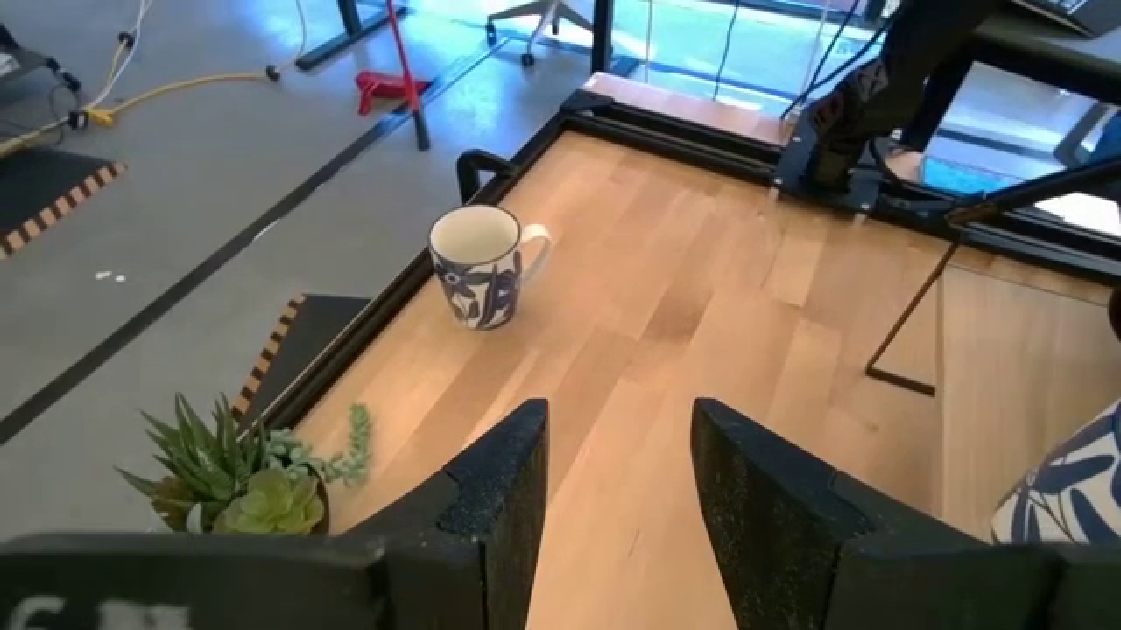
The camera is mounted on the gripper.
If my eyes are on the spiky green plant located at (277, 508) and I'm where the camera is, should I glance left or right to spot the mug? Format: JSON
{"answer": "right"}
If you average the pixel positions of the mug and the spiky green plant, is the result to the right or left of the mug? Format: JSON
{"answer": "left"}
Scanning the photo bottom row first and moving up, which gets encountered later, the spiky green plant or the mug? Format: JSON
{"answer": "the mug"}
